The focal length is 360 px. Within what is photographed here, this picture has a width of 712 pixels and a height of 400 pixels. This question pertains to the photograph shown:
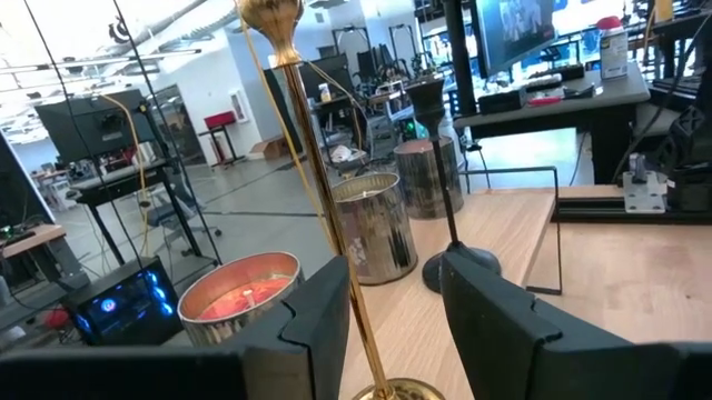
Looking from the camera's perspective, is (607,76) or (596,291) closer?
(596,291)

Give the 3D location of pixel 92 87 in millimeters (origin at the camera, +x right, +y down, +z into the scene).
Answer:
(-3316, -1455, 4442)

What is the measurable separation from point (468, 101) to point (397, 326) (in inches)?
34.88

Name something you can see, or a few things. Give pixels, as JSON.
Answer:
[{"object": "gold stem", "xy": [329, 210]}]

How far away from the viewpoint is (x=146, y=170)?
7.836ft

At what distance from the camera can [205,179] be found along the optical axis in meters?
5.541

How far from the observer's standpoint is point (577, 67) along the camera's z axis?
1.208 metres

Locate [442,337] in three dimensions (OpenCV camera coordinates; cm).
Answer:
(6.0, 9.7, 26.0)

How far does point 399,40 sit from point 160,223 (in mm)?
3900

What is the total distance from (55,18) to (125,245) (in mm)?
3286

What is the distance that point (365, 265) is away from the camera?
338 millimetres

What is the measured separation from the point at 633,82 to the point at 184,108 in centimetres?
562.3

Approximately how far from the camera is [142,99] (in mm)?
2312

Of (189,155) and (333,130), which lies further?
(189,155)

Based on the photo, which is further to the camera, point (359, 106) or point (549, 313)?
point (359, 106)

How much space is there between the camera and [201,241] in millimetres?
3438

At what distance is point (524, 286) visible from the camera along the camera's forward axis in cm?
29.8

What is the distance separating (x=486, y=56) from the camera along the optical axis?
0.897m
